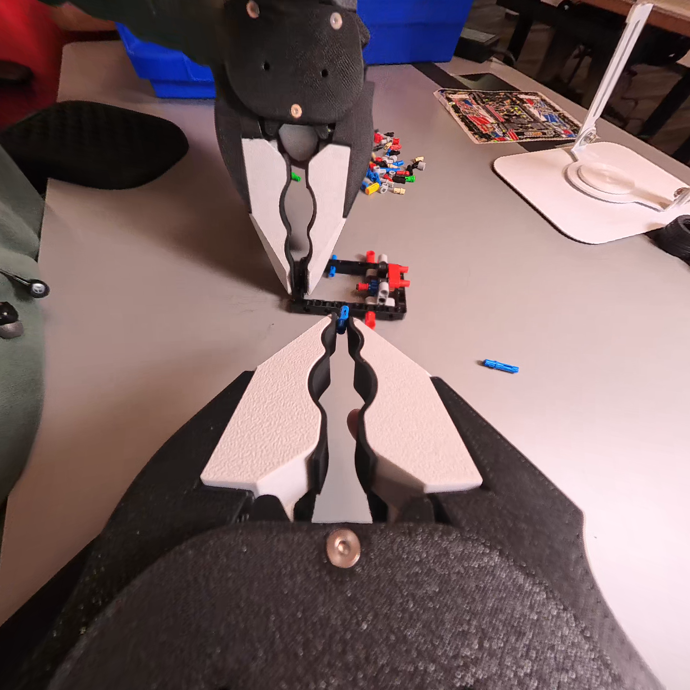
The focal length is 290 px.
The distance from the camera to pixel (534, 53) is 222.6 cm.
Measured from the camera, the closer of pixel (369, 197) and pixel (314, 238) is pixel (314, 238).
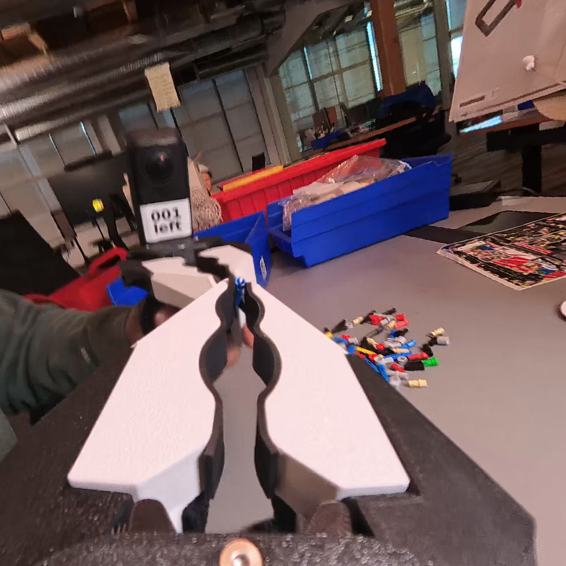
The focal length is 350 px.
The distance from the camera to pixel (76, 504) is 5.3 cm.
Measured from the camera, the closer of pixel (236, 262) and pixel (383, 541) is pixel (383, 541).
